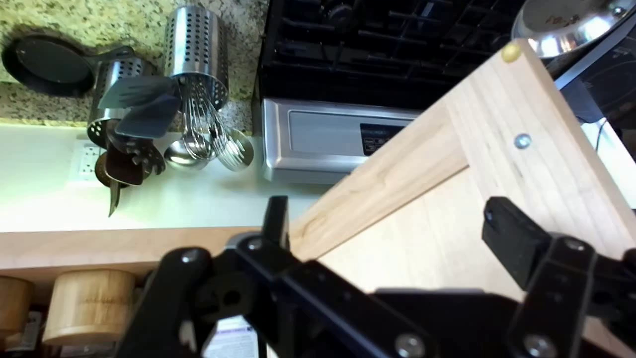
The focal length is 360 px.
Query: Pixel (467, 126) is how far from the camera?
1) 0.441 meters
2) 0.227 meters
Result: 2
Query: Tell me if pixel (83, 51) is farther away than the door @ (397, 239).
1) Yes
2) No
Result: 1
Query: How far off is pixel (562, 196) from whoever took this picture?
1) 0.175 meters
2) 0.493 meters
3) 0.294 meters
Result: 1
